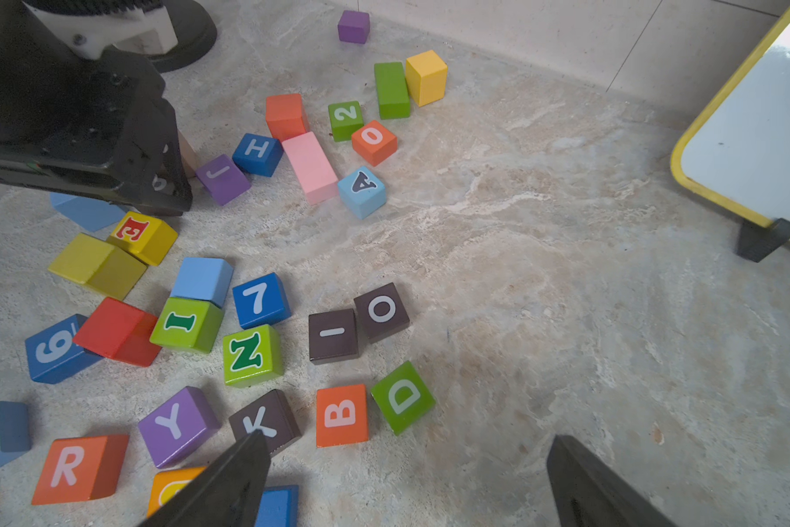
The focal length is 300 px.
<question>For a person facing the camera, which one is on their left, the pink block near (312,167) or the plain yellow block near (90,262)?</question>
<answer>The pink block.</answer>
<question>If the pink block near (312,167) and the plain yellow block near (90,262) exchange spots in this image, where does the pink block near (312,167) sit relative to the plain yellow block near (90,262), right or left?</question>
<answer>Left.</answer>
